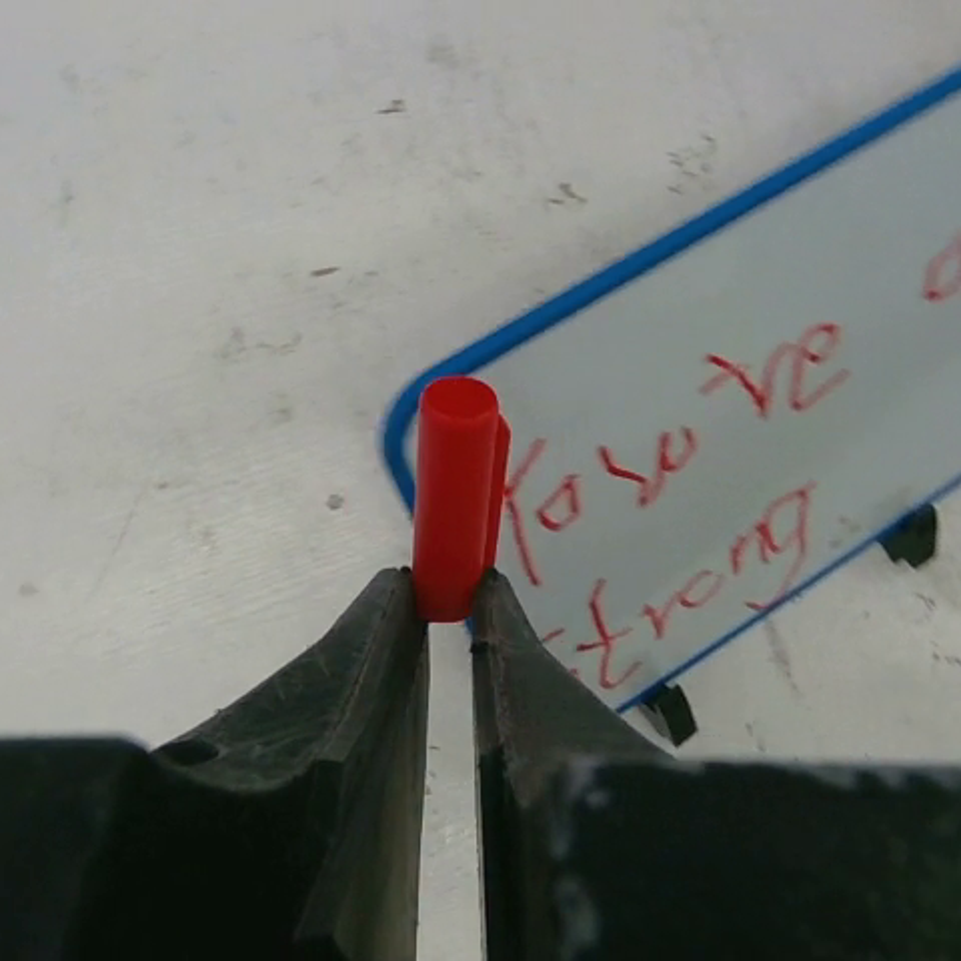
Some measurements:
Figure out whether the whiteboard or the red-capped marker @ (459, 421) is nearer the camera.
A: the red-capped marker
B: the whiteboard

A

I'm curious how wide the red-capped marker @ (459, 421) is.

1.1 cm

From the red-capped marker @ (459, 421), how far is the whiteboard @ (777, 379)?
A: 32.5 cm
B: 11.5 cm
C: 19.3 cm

C

